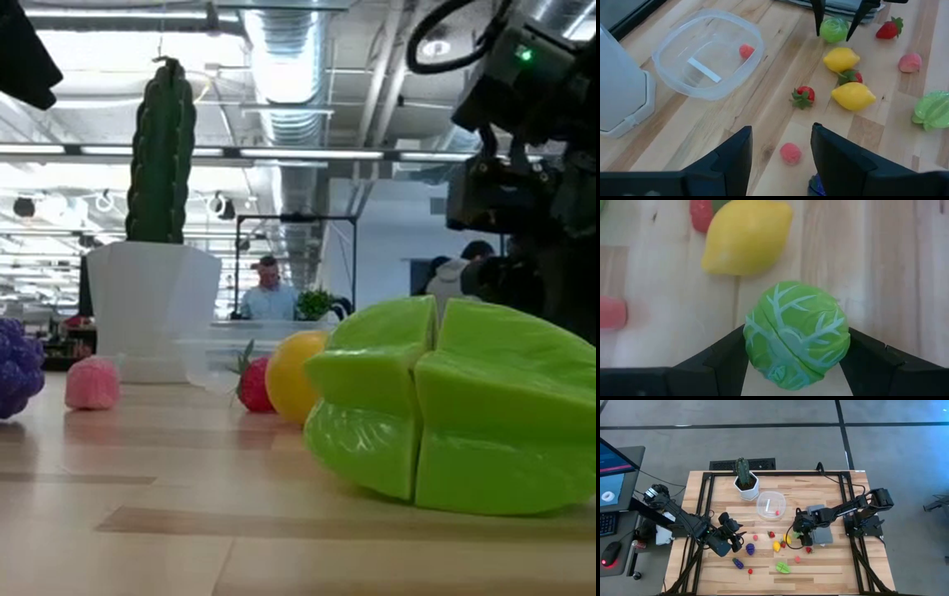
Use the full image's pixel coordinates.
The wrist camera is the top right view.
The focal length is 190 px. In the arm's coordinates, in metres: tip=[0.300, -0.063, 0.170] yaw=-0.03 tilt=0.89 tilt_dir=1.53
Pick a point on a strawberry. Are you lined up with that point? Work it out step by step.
Strawberry: pixel (804, 96)
Spot straight below the gripper: (769, 182)
Error right in the picture ≈ 0.054 m
Error up in the picture ≈ 0.117 m
Picture right, in the arm's axes = (cos(yaw), sin(yaw)) = (cos(-0.03), sin(-0.03)) = (1.000, -0.030)
Picture up, in the arm's axes = (-sin(yaw), cos(yaw)) = (0.030, 1.000)
Move = error right × picture right + error up × picture up = 0.054 × (1.000, -0.030) + 0.117 × (0.030, 1.000) = (0.058, 0.115) m
New position = tip + move = (0.300, -0.063) + (0.058, 0.115) = (0.358, 0.052) m
Length of the move = √(0.058² + 0.115²) = 0.129 m
Lined up (within 0.02 m)? 0.129 ≥ 0.02, so no
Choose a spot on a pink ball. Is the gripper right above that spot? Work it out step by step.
Pink ball: pixel (790, 153)
Spot straight below the gripper: (769, 182)
Error right in the picture ≈ 0.028 m
Error up in the picture ≈ 0.034 m
Picture right, in the arm's axes = (cos(yaw), sin(yaw)) = (cos(-0.03), sin(-0.03)) = (1.000, -0.030)
Picture up, in the arm's axes = (-sin(yaw), cos(yaw)) = (0.030, 1.000)
Move = error right × picture right + error up × picture up = 0.028 × (1.000, -0.030) + 0.034 × (0.030, 1.000) = (0.029, 0.033) m
New position = tip + move = (0.300, -0.063) + (0.029, 0.033) = (0.329, -0.030) m
Length of the move = √(0.029² + 0.033²) = 0.044 m
Lined up (within 0.02 m)? 0.044 ≥ 0.02, so no
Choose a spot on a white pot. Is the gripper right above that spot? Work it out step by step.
White pot: pixel (605, 85)
Spot straight below the gripper: (769, 182)
Error right in the picture ≈ -0.208 m
Error up in the picture ≈ 0.100 m
Picture right, in the arm's axes = (cos(yaw), sin(yaw)) = (cos(-0.03), sin(-0.03)) = (1.000, -0.030)
Picture up, in the arm's axes = (-sin(yaw), cos(yaw)) = (0.030, 1.000)
Move = error right × picture right + error up × picture up = -0.208 × (1.000, -0.030) + 0.100 × (0.030, 1.000) = (-0.205, 0.106) m
New position = tip + move = (0.300, -0.063) + (-0.205, 0.106) = (0.095, 0.043) m
Length of the move = √((-0.205)² + 0.106²) = 0.231 m
Lined up (within 0.02 m)? 0.231 ≥ 0.02, so no
